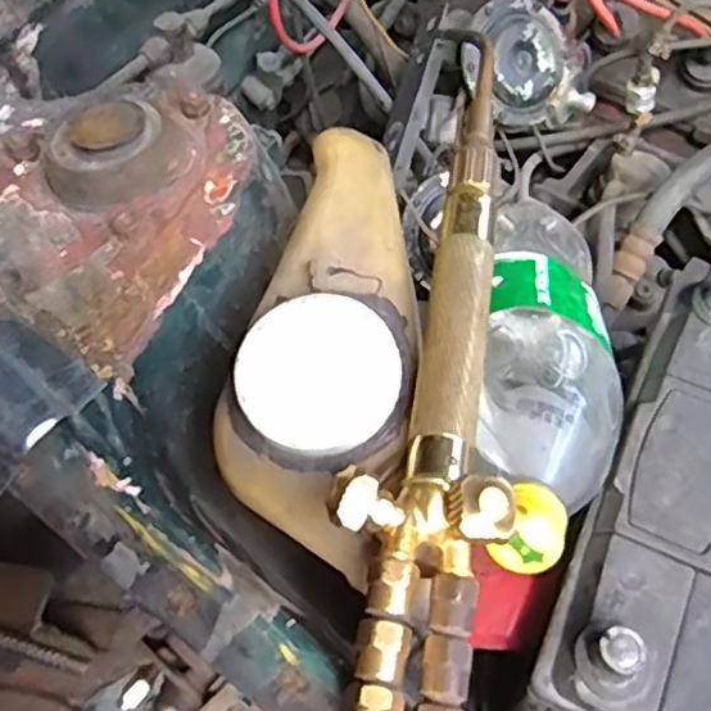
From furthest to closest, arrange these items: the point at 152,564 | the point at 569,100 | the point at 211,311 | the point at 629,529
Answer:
the point at 569,100 → the point at 211,311 → the point at 629,529 → the point at 152,564

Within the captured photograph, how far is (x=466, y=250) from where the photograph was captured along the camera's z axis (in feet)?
1.198

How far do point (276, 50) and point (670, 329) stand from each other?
0.512 meters

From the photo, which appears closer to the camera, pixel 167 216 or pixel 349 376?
pixel 349 376

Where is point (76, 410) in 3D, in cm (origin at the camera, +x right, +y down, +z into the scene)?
(-11.6, 2.2, 34.7)

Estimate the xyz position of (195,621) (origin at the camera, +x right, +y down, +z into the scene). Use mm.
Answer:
(-59, 99, 316)

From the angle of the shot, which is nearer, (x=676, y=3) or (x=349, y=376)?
(x=349, y=376)

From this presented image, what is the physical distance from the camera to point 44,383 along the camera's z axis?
0.353 m

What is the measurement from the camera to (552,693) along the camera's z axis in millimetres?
343

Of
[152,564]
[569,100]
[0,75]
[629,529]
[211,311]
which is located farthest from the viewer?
[569,100]

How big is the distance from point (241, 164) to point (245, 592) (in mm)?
221

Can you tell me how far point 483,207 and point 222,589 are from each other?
205 mm

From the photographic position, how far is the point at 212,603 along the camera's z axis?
0.317 m

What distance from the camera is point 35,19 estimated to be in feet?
1.862

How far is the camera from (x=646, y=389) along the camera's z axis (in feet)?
1.308

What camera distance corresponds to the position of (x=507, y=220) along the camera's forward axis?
0.562 meters

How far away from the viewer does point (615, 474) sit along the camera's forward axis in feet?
1.221

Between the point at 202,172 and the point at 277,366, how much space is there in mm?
135

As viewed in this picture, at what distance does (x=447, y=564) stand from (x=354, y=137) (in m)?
0.214

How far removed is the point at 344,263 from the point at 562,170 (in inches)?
16.49

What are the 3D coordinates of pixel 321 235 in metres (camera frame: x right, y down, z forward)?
(-0.016, -0.059, 0.389)

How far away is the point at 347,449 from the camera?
0.344 m

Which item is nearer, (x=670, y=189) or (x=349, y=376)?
(x=349, y=376)
